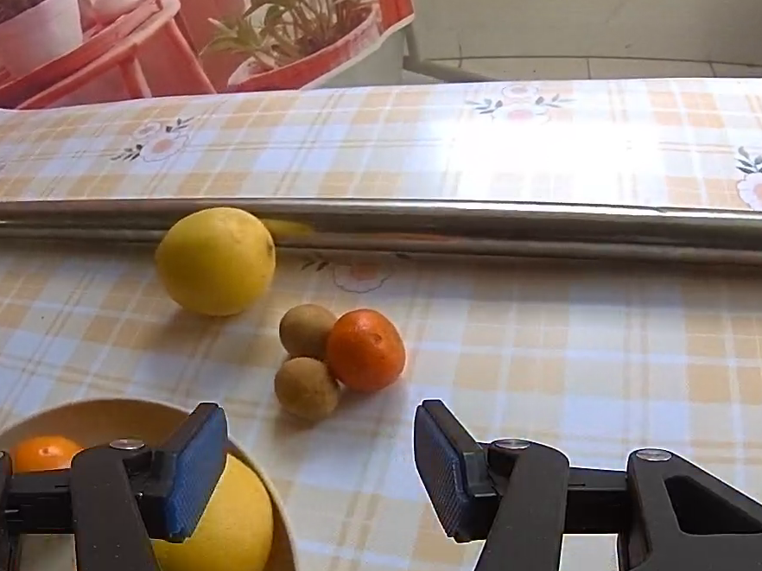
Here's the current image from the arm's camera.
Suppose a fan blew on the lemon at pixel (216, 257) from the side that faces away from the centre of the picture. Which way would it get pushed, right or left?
right

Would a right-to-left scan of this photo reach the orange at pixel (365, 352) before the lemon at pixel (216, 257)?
yes

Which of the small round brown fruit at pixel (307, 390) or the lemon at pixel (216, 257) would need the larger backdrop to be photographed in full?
the lemon

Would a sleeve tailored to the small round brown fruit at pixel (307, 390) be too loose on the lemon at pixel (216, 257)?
no

